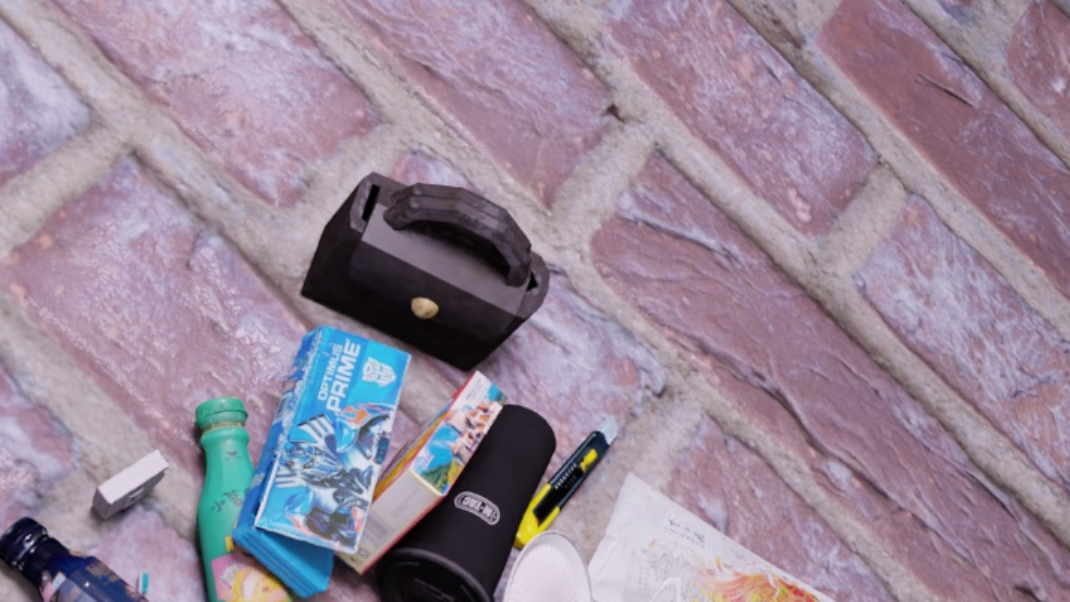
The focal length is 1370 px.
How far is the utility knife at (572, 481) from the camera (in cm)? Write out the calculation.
Opposite edges: (614, 419), (514, 546)
Real size across the view ≈ 15.5 cm
Apparent size = sqrt((614 - 514)^2 + (546 - 419)^2) = 162 px
Depth = focal length * real size / apparent size = 1370 * 15.5 / 162 = 131.1 cm
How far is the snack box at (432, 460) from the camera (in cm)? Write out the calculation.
Opposite edges: (501, 390), (342, 560)
Real size across the view ≈ 19.8 cm
Apparent size = sqrt((501 - 342)^2 + (560 - 390)^2) = 233 px
Depth = focal length * real size / apparent size = 1370 * 19.8 / 233 = 116.4 cm
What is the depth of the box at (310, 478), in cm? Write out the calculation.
Opposite edges: (367, 338), (284, 585)
Real size across the view ≈ 21.8 cm
Apparent size = sqrt((367 - 284)^2 + (585 - 338)^2) = 261 px
Depth = focal length * real size / apparent size = 1370 * 21.8 / 261 = 114.4 cm
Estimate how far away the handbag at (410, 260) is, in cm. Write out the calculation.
Opposite edges: (331, 217), (536, 312)
Real size across the view ≈ 20.2 cm
Apparent size = sqrt((536 - 331)^2 + (312 - 217)^2) = 226 px
Depth = focal length * real size / apparent size = 1370 * 20.2 / 226 = 122.5 cm
